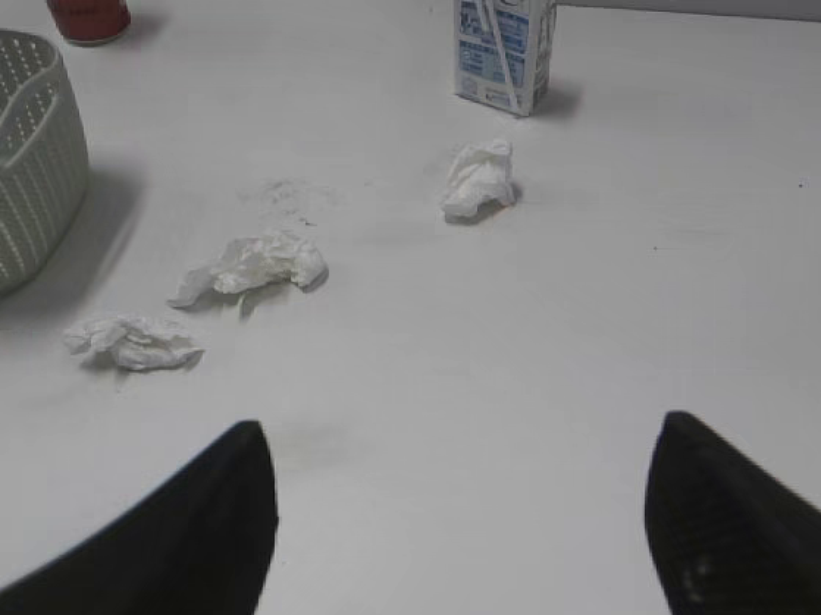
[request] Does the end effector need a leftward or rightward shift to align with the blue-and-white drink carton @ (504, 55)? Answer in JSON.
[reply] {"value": "right"}
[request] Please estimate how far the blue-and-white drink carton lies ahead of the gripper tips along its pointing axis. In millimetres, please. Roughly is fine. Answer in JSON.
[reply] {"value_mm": 408}
